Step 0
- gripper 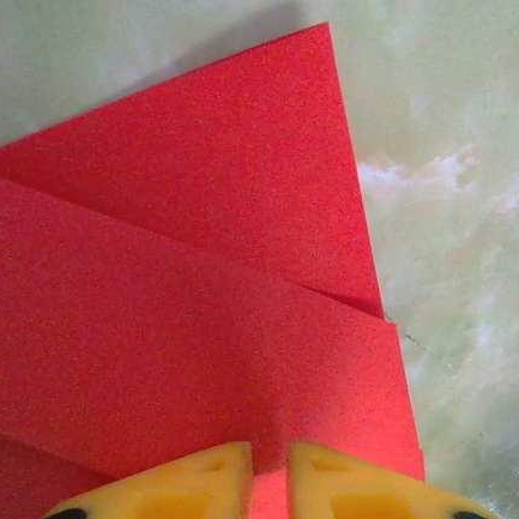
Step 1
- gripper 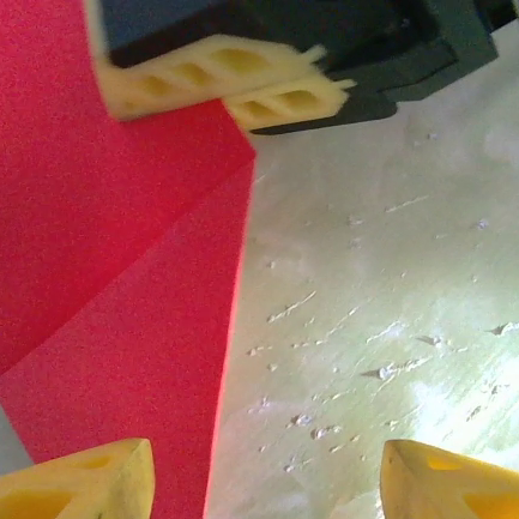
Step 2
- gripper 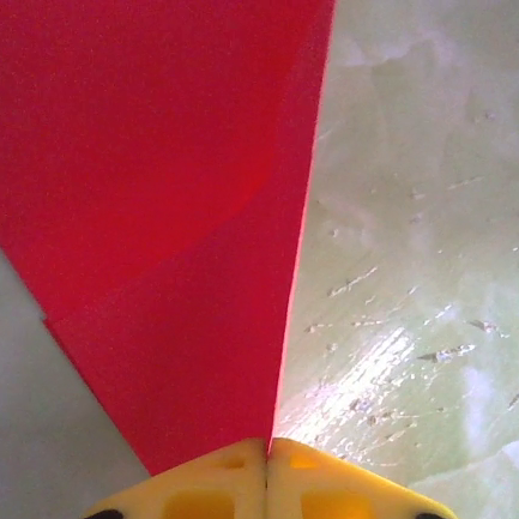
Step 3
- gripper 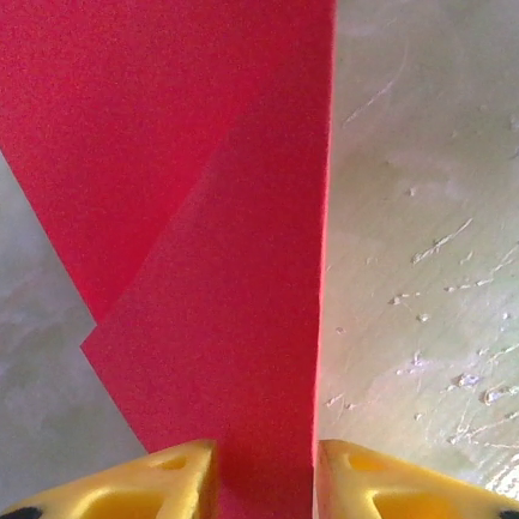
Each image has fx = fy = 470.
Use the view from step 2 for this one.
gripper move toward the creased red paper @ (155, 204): left by 3 centimeters, up by 3 centimeters, forward by 4 centimeters
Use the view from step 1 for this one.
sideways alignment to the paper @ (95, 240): left by 5 centimeters
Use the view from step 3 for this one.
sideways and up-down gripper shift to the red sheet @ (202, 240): left by 2 centimeters, up by 3 centimeters
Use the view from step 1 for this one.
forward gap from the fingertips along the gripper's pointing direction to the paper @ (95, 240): 5 centimeters
